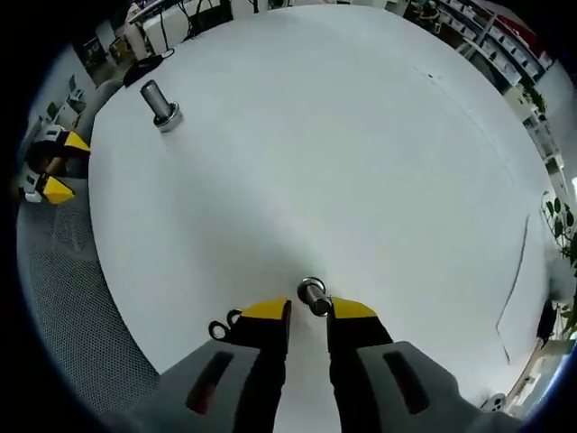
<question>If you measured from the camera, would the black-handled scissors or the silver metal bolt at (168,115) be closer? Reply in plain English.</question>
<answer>The black-handled scissors and the silver metal bolt at (168,115) differ in depth, and the closer of them is the black-handled scissors.</answer>
